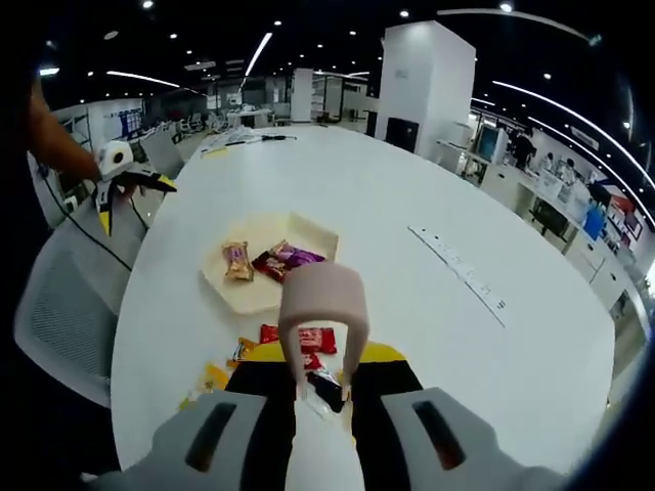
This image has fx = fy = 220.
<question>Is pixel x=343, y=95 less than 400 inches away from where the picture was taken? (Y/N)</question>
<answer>Y.</answer>
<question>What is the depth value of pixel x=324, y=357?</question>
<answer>9 inches.</answer>
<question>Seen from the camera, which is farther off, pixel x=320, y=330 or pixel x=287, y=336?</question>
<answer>Pixel x=320, y=330.</answer>
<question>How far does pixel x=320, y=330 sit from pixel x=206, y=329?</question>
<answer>6 inches.</answer>
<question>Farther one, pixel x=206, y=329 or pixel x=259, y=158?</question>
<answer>Pixel x=259, y=158.</answer>
